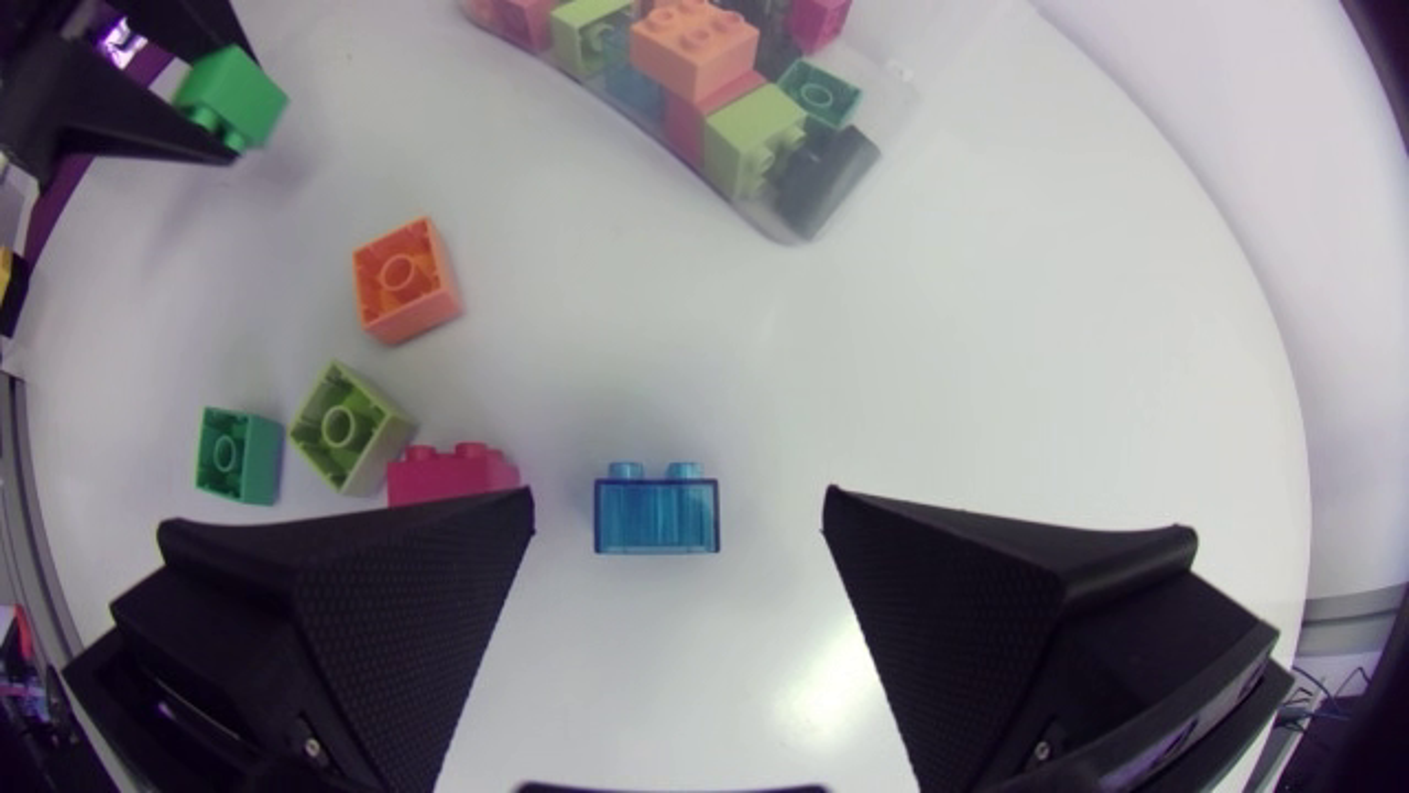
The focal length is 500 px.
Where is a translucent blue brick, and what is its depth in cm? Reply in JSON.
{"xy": [659, 512], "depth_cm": 12.2}
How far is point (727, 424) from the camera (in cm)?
16.0
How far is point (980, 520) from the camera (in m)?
0.06
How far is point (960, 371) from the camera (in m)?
0.17
